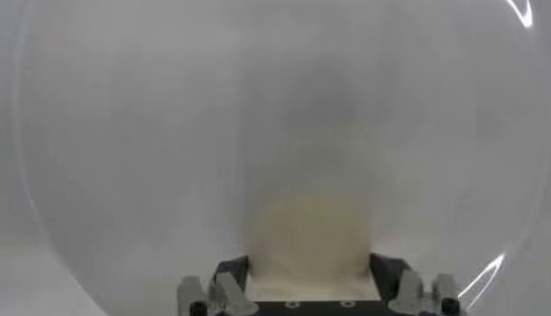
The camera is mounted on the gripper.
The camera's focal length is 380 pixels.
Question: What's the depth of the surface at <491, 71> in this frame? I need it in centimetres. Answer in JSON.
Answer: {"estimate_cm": 24.7}

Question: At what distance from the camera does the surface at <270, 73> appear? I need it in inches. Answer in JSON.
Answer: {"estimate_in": 9.1}

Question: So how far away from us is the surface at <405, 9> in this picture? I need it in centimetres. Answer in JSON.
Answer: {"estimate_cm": 24.1}

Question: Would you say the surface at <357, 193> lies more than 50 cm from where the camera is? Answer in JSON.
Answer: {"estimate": false}

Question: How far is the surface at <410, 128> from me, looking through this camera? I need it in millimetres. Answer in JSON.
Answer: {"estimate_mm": 246}

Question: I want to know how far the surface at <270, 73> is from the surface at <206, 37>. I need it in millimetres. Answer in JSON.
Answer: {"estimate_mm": 42}

